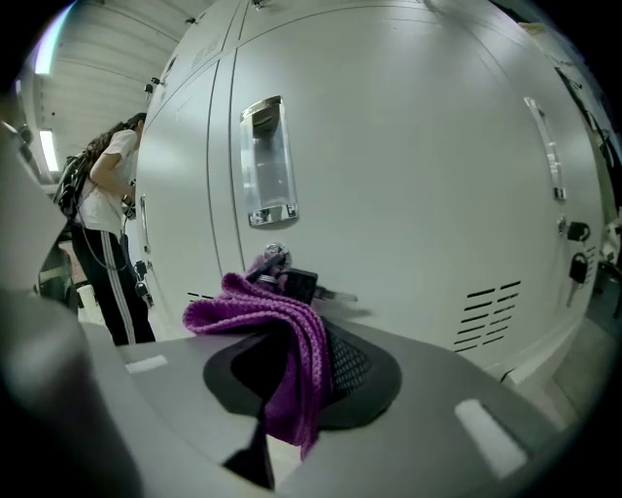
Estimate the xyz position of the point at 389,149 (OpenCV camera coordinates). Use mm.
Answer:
(50, -61, 76)

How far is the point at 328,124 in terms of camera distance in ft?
0.27

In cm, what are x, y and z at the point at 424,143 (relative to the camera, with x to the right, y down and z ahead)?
(7.3, -6.6, 6.8)

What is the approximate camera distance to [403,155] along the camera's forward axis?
0.242 feet

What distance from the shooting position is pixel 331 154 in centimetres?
8.6

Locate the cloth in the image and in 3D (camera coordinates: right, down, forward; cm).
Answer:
(311, 353), at (0.1, 6.2, 7.5)

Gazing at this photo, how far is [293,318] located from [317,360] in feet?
0.10

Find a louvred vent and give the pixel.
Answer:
(491, 309)

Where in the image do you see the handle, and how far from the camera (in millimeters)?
[265, 160], 100 millimeters

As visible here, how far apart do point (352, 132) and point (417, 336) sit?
0.508 ft

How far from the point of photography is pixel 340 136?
0.08 meters

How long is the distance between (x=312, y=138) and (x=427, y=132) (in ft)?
0.25

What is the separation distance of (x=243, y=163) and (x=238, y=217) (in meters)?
0.04

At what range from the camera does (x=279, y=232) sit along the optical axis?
0.11 m

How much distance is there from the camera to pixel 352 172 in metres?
0.09

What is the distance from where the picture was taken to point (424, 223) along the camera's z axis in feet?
0.25

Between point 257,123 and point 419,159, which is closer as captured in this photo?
point 419,159

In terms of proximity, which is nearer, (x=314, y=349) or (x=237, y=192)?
(x=314, y=349)

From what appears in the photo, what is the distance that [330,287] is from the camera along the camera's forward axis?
10.2 cm

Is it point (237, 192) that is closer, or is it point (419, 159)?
point (419, 159)

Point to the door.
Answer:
(408,146)
